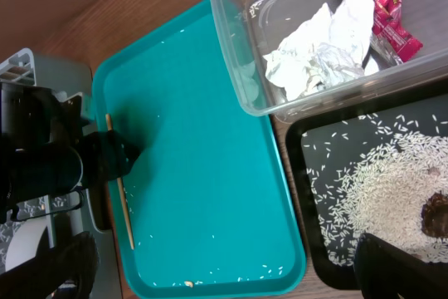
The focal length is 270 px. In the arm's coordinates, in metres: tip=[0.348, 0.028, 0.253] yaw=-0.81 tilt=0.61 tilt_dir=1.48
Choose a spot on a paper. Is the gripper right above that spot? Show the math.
Paper: pixel (314, 61)
Where the gripper would land: (314, 181)
Offset right in the picture ≈ 0.004 m
Offset up in the picture ≈ 0.135 m
Picture right, in the arm's axes = (cos(yaw), sin(yaw)) = (cos(-0.81), sin(-0.81)) = (0.689, -0.724)
Picture up, in the arm's axes = (-sin(yaw), cos(yaw)) = (0.724, 0.689)
Move = offset right × picture right + offset up × picture up = 0.004 × (0.689, -0.724) + 0.135 × (0.724, 0.689) = (0.100, 0.090) m
Target = tip + move = (0.348, 0.028) + (0.100, 0.090) = (0.448, 0.118) m
Length of the move = √(0.100² + 0.090²) = 0.135 m
Lined up (within 0.02 m)? 0.135 ≥ 0.02, so no
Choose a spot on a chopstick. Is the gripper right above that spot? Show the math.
Chopstick: pixel (108, 116)
Where the gripper would land: (314, 181)
Offset right in the picture ≈ -0.353 m
Offset up in the picture ≈ 0.097 m
Picture right, in the arm's axes = (cos(yaw), sin(yaw)) = (cos(-0.81), sin(-0.81)) = (0.689, -0.724)
Picture up, in the arm's axes = (-sin(yaw), cos(yaw)) = (0.724, 0.689)
Move = offset right × picture right + offset up × picture up = -0.353 × (0.689, -0.724) + 0.097 × (0.724, 0.689) = (-0.173, 0.322) m
Target = tip + move = (0.348, 0.028) + (-0.173, 0.322) = (0.175, 0.350) m
Length of the move = √((-0.173)² + 0.322²) = 0.366 m
Lined up (within 0.02 m)? 0.366 ≥ 0.02, so no
